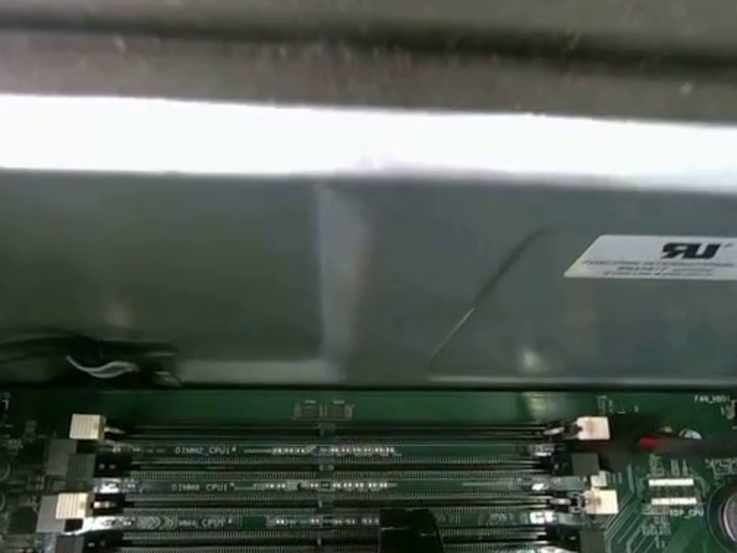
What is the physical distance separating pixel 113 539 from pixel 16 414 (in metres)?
0.05

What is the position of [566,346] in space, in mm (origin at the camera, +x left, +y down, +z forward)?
(-47, 17, 136)

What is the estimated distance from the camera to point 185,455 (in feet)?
0.56

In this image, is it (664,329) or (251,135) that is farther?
(664,329)

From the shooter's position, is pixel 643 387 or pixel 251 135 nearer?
pixel 251 135

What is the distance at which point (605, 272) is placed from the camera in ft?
0.30

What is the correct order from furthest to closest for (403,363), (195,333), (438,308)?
(403,363)
(195,333)
(438,308)

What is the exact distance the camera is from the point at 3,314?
0.12 meters

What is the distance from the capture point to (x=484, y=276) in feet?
0.31

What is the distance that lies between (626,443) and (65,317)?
0.488 feet

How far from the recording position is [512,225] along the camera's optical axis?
7.5 cm

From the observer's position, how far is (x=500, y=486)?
0.564 ft

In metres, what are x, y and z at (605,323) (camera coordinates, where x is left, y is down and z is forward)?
(-0.049, 0.010, 0.117)

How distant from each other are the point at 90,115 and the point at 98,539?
0.15m

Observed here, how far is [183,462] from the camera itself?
0.17 meters

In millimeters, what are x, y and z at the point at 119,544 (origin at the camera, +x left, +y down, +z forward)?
(70, 76, 160)

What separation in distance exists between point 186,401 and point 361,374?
0.06m

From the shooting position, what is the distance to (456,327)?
12.2 cm

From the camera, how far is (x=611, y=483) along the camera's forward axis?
17.6cm

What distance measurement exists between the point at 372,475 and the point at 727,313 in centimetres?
10.6

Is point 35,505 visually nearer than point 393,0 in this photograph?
No

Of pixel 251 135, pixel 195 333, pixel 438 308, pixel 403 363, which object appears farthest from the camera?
pixel 403 363
